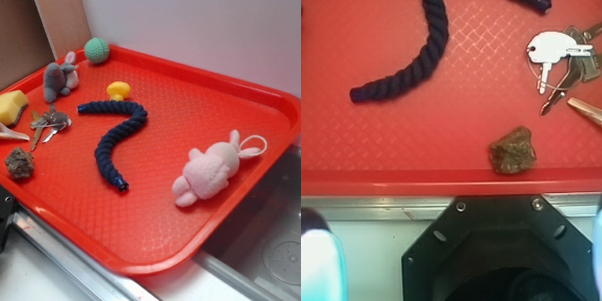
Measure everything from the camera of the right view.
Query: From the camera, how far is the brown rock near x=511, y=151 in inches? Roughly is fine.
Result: ~11 inches
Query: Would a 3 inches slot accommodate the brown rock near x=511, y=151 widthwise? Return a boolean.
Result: true
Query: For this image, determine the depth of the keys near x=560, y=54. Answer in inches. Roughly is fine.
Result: ~11 inches
